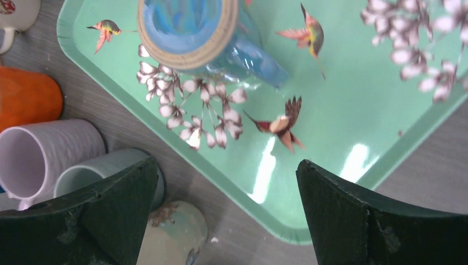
From the TCP, which is closer: the small white mug at (15, 19) or the blue handle at (249, 56)? Use a full sentence.

Relative to the fingertips, the closer of the small white mug at (15, 19) and the blue handle at (249, 56) is the blue handle.

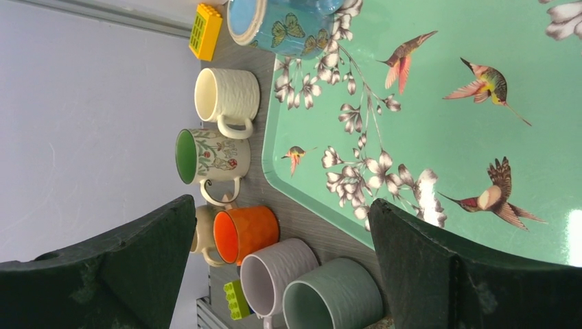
From the TCP, which is closer: the blue mug at (283, 27) or the grey-green mug at (332, 298)? Use a full sentence.

Relative to the fingertips, the closer of the blue mug at (283, 27) and the grey-green mug at (332, 298) is the grey-green mug.

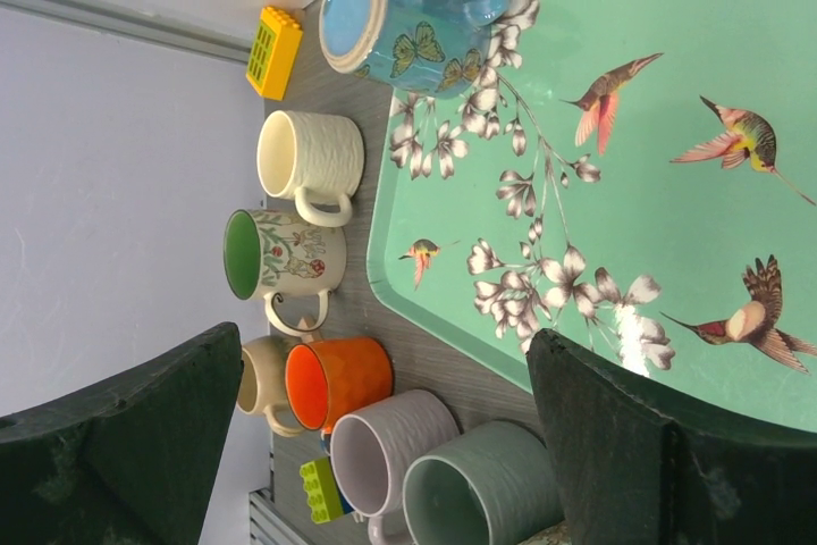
From the TCP, which is closer: the grey-green mug at (481, 493) or the blue mug at (411, 44)? Use a full sentence.

Relative to the fingertips, the closer of the grey-green mug at (481, 493) and the blue mug at (411, 44) is the grey-green mug.

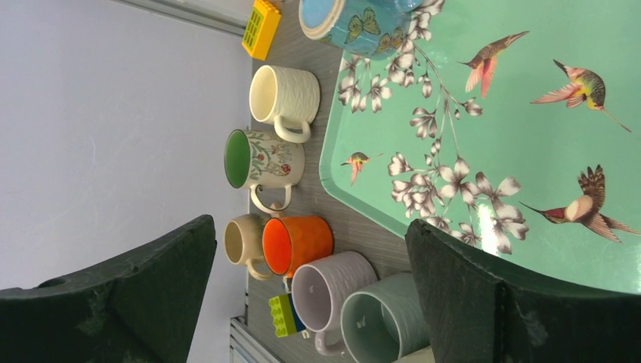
From the TCP, which is closer: the handle at (295, 138) or the blue mug at (361, 26)? Use a full sentence.

Relative to the fingertips, the closer of the handle at (295, 138) and the blue mug at (361, 26) is the blue mug.

